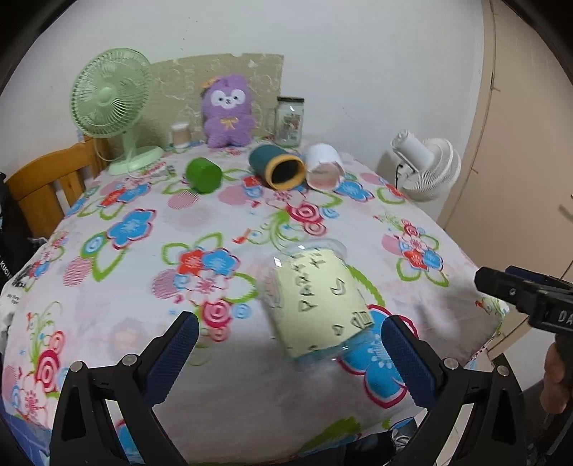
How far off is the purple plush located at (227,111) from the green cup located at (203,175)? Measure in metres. About 0.291 m, straight-line.
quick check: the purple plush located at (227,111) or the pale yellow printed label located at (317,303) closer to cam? That's the pale yellow printed label.
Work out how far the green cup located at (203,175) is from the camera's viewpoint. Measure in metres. It's 0.312 m away.
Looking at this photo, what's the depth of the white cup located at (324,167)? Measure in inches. 12.8 in or so.
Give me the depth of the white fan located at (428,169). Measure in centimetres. That's 63.9 cm.
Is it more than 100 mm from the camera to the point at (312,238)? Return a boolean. True
